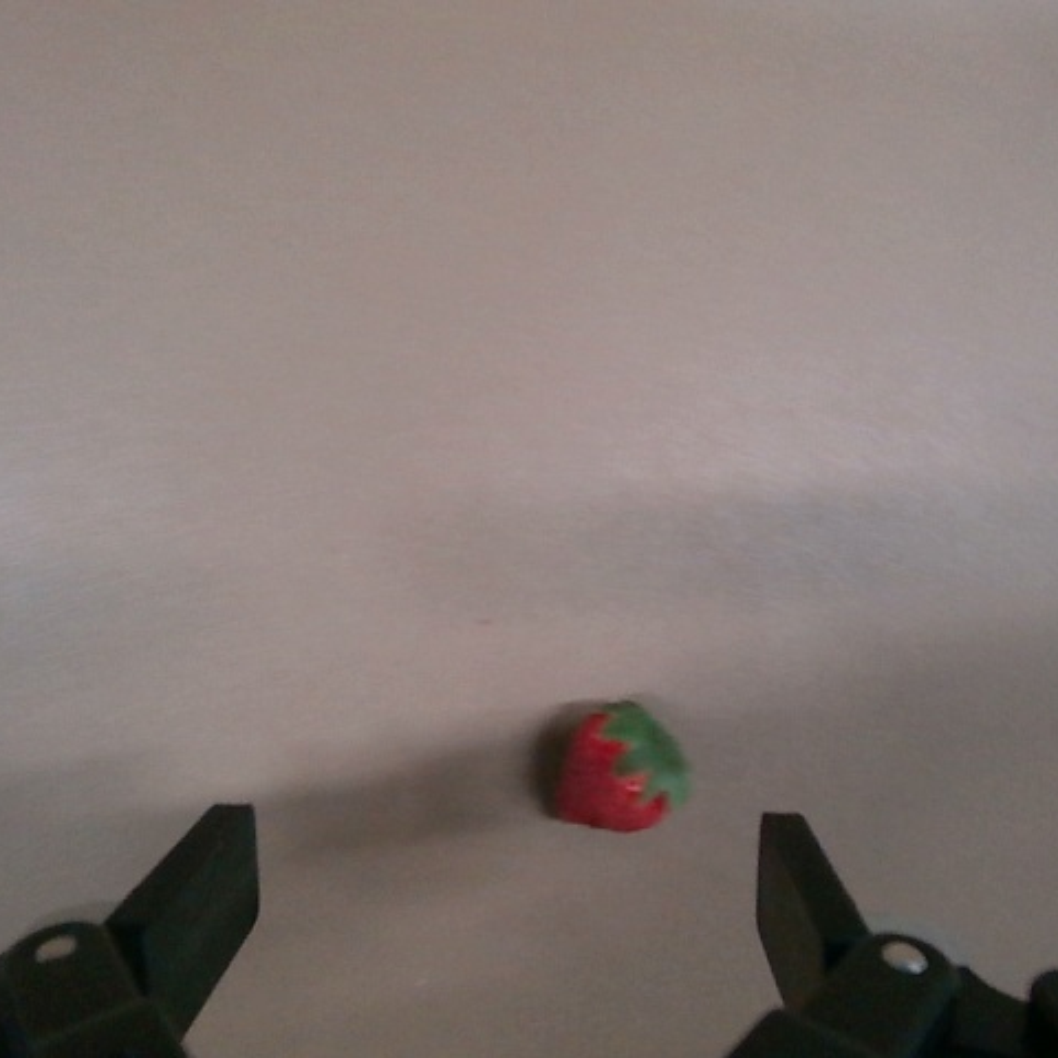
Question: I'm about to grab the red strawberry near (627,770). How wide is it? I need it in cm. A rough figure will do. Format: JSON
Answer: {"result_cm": 3}

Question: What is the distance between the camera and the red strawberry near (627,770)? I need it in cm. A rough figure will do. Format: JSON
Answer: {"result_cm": 21}

